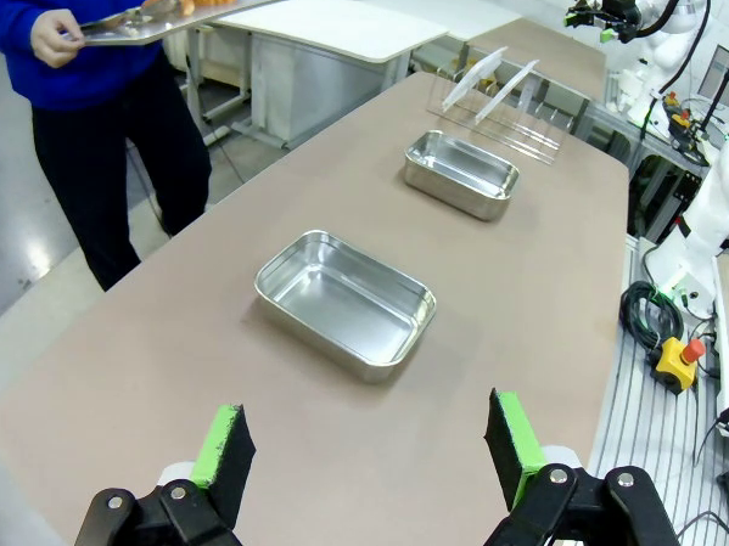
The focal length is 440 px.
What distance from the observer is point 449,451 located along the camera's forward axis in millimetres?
424

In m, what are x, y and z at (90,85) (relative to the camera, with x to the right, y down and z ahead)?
(-0.513, -0.355, 0.666)

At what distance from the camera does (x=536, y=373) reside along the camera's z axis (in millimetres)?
506

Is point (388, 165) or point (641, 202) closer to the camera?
point (388, 165)

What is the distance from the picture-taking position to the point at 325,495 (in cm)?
37.6

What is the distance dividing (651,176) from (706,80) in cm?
69.8

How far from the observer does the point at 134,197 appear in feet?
6.121

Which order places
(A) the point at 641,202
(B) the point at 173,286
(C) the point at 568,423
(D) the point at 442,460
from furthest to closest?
(A) the point at 641,202 → (B) the point at 173,286 → (C) the point at 568,423 → (D) the point at 442,460

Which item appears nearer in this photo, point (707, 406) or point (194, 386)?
point (194, 386)

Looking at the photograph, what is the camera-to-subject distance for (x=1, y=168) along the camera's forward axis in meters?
1.906

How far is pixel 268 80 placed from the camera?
220.4cm

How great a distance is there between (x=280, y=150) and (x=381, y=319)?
1.978 m

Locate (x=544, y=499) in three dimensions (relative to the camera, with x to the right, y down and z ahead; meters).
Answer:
(0.043, 0.053, 0.089)

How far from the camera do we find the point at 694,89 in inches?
73.45

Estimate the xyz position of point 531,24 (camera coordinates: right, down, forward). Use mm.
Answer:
(1090, -1621, 2428)

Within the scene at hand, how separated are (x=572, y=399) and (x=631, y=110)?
1.812 m

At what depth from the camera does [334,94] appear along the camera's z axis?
2536mm

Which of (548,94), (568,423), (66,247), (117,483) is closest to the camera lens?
(117,483)

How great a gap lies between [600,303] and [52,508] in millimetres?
750

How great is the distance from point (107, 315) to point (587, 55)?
2.768m

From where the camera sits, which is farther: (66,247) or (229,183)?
(229,183)

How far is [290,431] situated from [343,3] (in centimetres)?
168.1

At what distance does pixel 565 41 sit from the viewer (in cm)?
230.2
